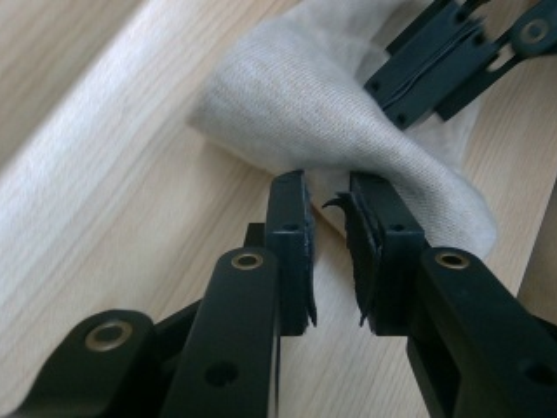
| how much farther the point at (223,46) is than the point at (33,216) (inches) | 0.8 |
| the point at (7,288) camera distance (inches) | 4.2 |
| the point at (545,136) camera depth (inches) | 6.1 |
| camera distance the point at (427,40) minus the point at (404,223) (inches) | 1.0 |
